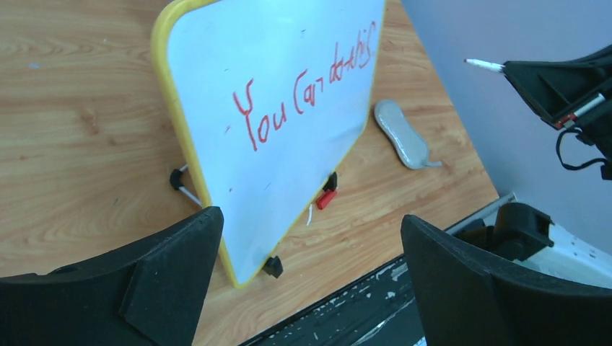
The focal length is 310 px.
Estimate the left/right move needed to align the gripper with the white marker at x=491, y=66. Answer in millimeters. 209 right
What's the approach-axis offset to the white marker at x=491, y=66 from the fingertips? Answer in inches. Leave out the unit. 10.1
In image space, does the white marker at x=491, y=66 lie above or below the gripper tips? above
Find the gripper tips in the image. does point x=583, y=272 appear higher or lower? lower
